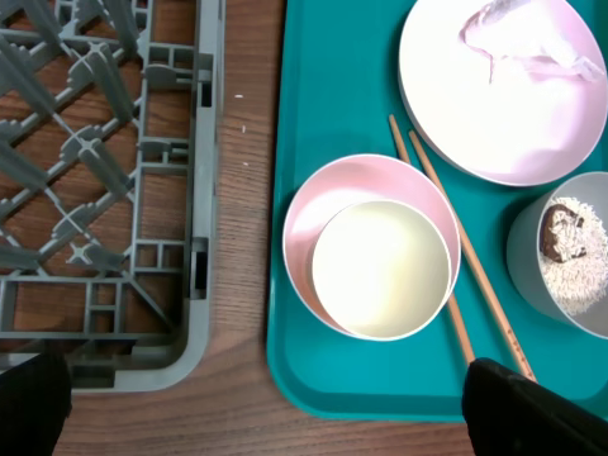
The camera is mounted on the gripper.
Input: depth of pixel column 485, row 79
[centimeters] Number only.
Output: 35.9
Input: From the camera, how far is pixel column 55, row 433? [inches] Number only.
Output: 3.3
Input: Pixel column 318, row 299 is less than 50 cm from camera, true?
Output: yes
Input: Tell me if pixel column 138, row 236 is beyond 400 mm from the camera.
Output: no
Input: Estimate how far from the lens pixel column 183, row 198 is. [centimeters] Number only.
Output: 29.0
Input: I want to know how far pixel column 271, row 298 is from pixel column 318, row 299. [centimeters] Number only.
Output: 5.1
